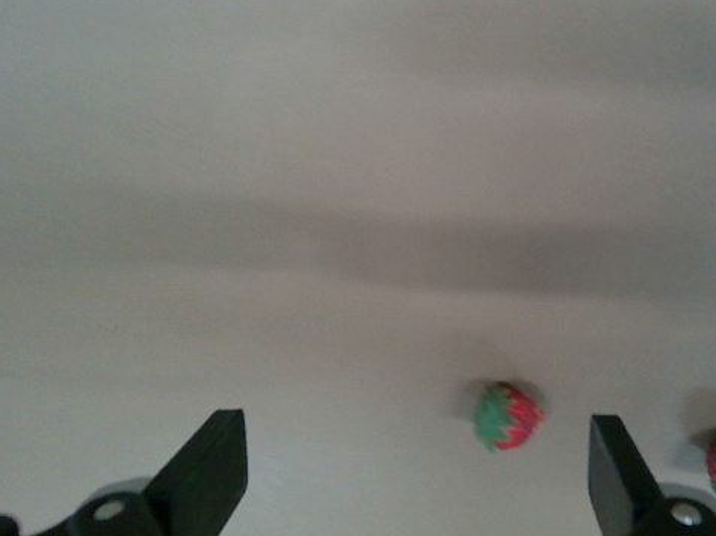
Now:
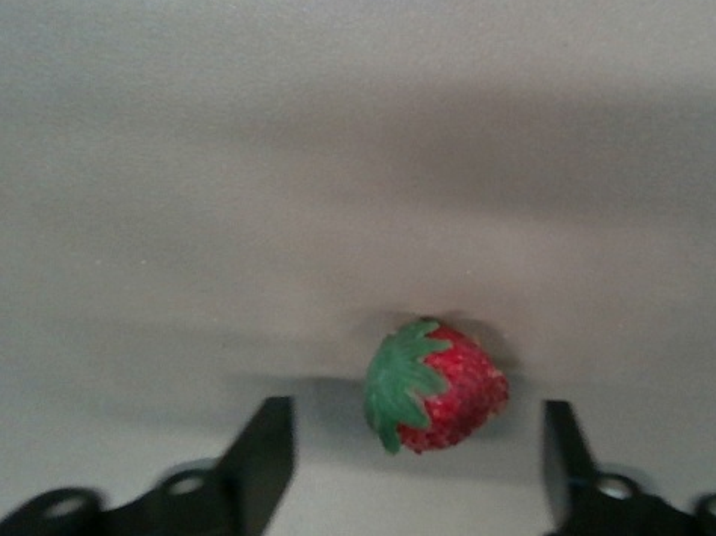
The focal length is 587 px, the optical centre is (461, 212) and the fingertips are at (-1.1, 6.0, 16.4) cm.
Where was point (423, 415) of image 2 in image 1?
[506, 436]
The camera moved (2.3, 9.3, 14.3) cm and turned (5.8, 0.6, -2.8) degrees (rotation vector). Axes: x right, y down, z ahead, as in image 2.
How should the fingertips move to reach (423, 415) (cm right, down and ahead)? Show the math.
Match in image 1: (506, 436)
Lens distortion: small
Corrected for the turn = (506, 436) rotated by (-5.8, -0.6, 2.8) degrees = (489, 509)
Disparity in y = 509 - 415 = 94 px
Pixels from centre = 509 - 212 = 297 px
Depth = (focal length * move down - pixels from centre * move ahead) / disparity = (587 * 9.3 - 297 * 14.3) / 94 = (5459.1 - 4247.1) / 94 = 1212 / 94 = 12.9 cm
Right of the camera = (x - centre x) * depth / focal length = (423 - 461) * 12.9 / 587 = -0.8 cm
Down from the camera = (y - centre y) * depth / focal length = (415 - 212) * 12.9 / 587 = 4.5 cm
Offset = (right, down, depth) - fingertips = (-0.8, 4.5, 12.9) - (-1.1, 6.0, 16.4) = (0.3, -1.5, -3.5) cm
Would the fingertips close on that exact spot? no
